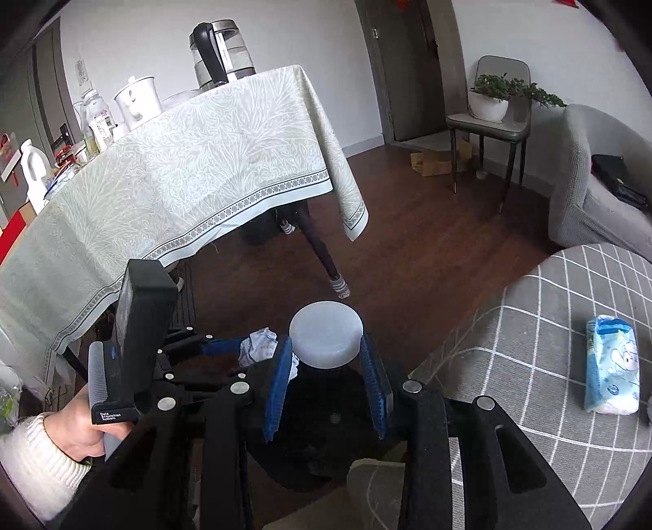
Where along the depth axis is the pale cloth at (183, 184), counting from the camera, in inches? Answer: 15 in
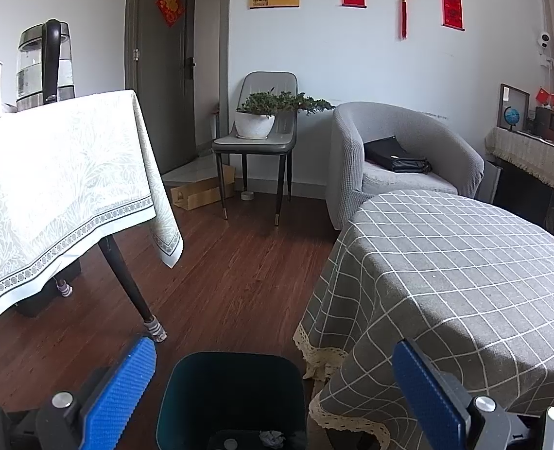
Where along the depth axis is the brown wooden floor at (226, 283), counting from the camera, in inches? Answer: 45 in
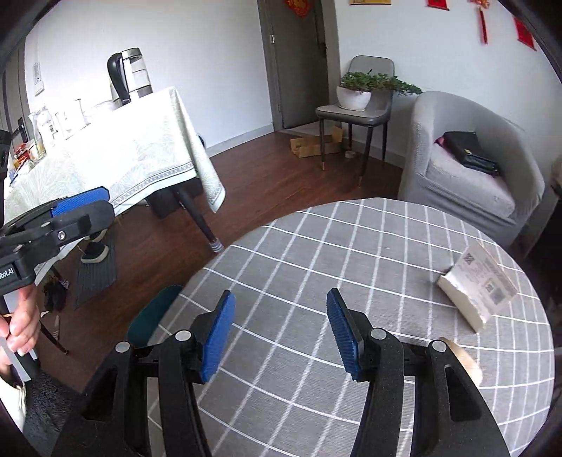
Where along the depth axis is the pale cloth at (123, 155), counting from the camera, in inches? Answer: 17 in
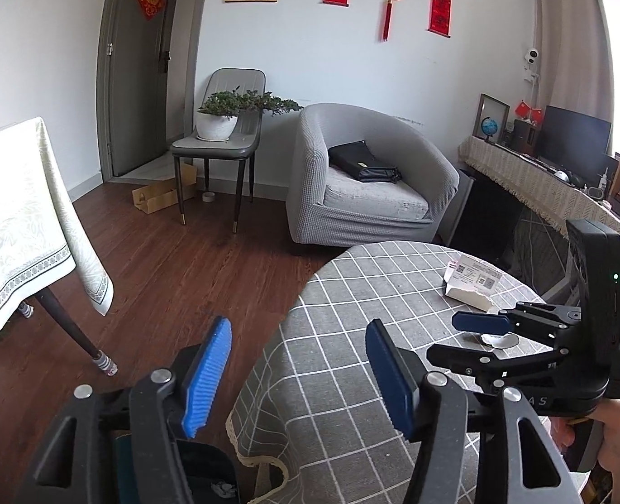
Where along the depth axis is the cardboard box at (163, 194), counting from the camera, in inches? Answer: 57 in
